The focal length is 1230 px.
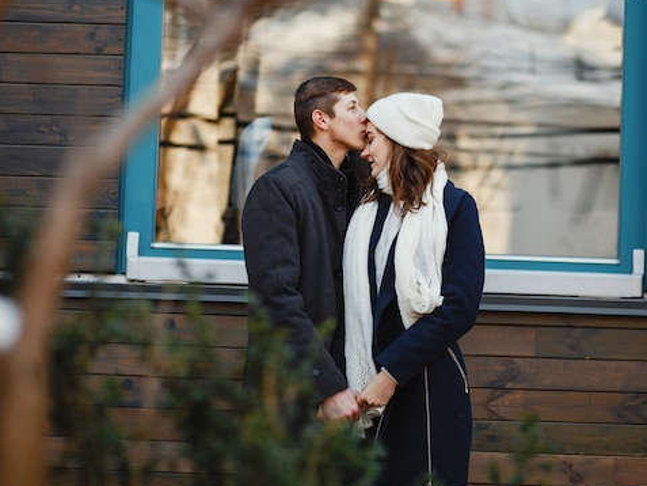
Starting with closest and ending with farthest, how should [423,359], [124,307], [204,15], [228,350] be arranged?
[204,15] < [124,307] < [423,359] < [228,350]

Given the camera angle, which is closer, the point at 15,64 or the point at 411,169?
the point at 411,169

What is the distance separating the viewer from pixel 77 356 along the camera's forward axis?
7.46 feet

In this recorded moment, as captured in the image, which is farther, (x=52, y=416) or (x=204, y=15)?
(x=52, y=416)

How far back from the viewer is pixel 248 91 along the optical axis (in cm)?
518

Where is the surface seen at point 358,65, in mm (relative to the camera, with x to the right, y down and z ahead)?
(149, -747, 5187)

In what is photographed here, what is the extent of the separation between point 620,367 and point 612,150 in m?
0.91

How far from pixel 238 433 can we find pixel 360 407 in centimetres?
147

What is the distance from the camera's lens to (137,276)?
493cm

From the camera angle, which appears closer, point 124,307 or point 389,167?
point 124,307

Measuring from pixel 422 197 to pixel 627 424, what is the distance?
69.5 inches

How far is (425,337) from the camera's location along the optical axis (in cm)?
348

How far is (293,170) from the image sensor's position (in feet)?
12.2

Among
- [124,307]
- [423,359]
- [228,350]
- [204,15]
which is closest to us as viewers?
[204,15]

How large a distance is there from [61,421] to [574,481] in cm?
303

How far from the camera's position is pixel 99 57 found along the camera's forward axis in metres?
4.98

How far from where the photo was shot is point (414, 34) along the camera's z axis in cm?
520

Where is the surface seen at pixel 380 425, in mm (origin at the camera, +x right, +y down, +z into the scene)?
(167, 533, 3603)

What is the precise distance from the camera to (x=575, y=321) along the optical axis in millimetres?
4871

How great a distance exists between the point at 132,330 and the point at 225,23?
786 mm

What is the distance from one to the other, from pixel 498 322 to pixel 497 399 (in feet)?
1.01

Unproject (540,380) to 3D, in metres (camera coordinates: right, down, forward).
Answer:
(0.86, 0.55, 4.87)

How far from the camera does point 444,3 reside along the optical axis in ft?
17.1
